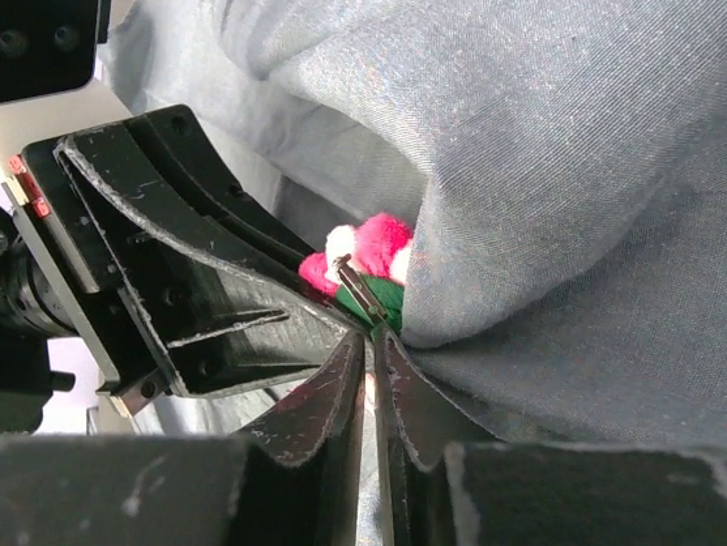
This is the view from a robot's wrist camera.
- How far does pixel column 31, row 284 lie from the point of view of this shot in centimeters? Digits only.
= 21.2
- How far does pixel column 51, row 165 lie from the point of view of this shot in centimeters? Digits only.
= 16.7
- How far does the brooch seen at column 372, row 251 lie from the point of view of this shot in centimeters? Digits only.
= 14.9
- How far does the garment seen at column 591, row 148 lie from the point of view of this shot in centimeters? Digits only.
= 8.0
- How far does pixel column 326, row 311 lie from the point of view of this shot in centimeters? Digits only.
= 15.7
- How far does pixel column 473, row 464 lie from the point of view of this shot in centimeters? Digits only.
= 3.3
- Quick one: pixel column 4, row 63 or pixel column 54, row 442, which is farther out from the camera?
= pixel column 4, row 63
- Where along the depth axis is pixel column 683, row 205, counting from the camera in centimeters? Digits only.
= 9.8
